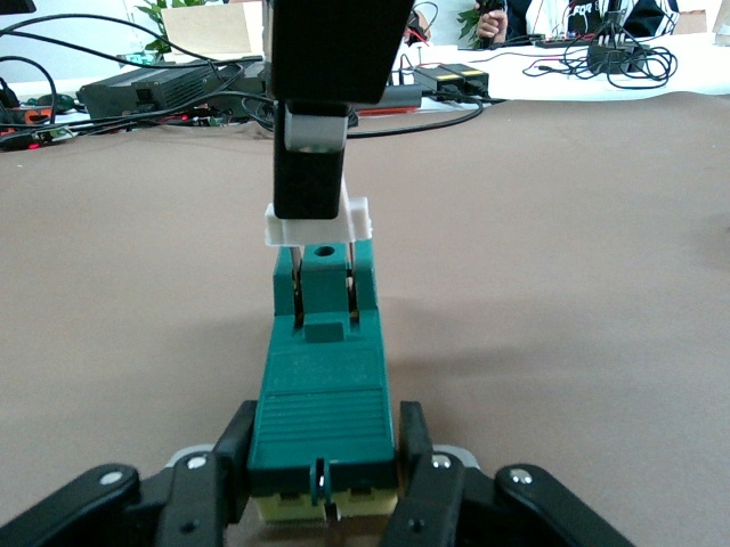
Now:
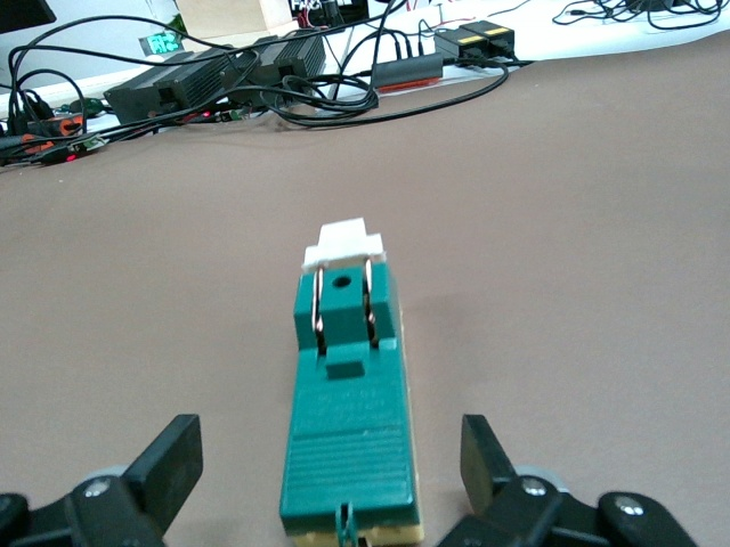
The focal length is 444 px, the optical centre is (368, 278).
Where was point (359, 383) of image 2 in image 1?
[338, 347]
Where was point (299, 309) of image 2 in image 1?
[279, 271]
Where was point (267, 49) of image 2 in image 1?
[251, 65]
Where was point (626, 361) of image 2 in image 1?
[598, 351]
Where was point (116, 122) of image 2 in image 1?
[87, 117]
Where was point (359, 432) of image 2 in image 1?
[337, 391]
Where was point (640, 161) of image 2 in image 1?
[605, 186]
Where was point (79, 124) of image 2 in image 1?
[46, 116]
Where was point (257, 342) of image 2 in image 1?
[225, 321]
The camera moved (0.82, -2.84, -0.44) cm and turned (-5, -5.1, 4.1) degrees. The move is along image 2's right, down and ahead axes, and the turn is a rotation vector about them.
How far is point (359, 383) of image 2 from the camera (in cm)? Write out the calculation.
Same point in image 1: (338, 347)
Lens distortion: small
With the camera's turn undone = (338, 347) rotated by (5, 5.1, -4.1) degrees = (381, 308)
Parallax in y = 308 - 383 = -75 px
Pixels from centre = 308 - 278 = 30 px
Depth = (focal length * move down - pixels from centre * move ahead) / parallax = (444 * (-2.84) - 30 * (-0.44)) / (-75) = (-1260.96 - (-13.2)) / (-75) = -1247.76 / (-75) = 16.6 cm
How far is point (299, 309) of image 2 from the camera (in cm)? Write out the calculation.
Same point in image 1: (279, 271)
Lens distortion: small
With the camera's turn undone = (279, 271) rotated by (5, 5.1, -4.1) degrees = (318, 237)
Parallax in y = 237 - 309 = -72 px
Pixels from centre = 237 - 278 = -41 px
Depth = (focal length * move down - pixels from centre * move ahead) / parallax = (444 * (-2.84) - (-41) * (-0.44)) / (-72) = (-1260.96 - 18.04) / (-72) = -1279 / (-72) = 17.8 cm
